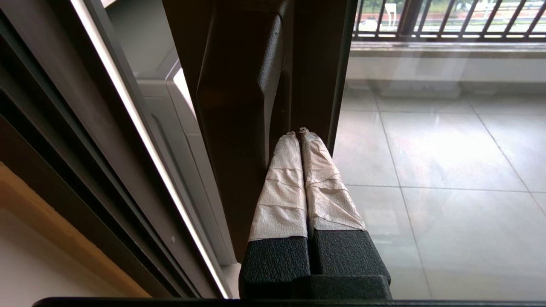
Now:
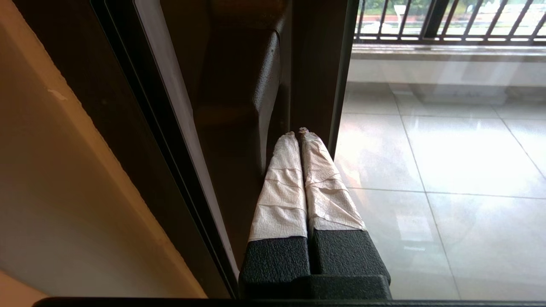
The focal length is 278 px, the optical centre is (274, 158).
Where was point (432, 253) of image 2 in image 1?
[405, 246]
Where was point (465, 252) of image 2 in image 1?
[436, 245]
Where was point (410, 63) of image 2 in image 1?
[388, 60]
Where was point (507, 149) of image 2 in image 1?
[480, 143]
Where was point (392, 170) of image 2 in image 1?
[368, 166]
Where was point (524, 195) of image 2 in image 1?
[493, 187]
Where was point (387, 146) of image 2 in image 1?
[364, 142]
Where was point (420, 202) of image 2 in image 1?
[393, 196]
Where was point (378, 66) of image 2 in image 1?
[356, 63]
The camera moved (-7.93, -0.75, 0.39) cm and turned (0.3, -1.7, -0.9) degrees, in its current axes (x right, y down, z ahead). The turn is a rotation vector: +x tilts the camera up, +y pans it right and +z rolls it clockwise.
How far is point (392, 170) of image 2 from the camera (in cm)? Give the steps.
Match in image 1: (368, 166)
Lens distortion: small
Without the rotation = (368, 166) rotated by (-0.3, 1.7, 0.9) degrees = (377, 169)
Parallax in x = 377 - 392 = -15 px
Pixels from centre = 377 - 274 = 103 px
Depth = (focal length * move right - pixels from centre * move ahead) / parallax = (278 * (-7.93) - 103 * 0.39) / (-15) = (-2204.54 - 40.17) / (-15) = -2244.71 / (-15) = 149.6 cm
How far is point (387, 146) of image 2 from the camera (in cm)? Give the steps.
Match in image 1: (364, 142)
Lens distortion: small
Without the rotation = (364, 142) rotated by (-0.3, 1.7, 0.9) degrees = (373, 145)
Parallax in x = 373 - 387 = -14 px
Pixels from centre = 373 - 274 = 99 px
Depth = (focal length * move right - pixels from centre * move ahead) / parallax = (278 * (-7.93) - 99 * 0.39) / (-14) = (-2204.54 - 38.61) / (-14) = -2243.15 / (-14) = 160.2 cm
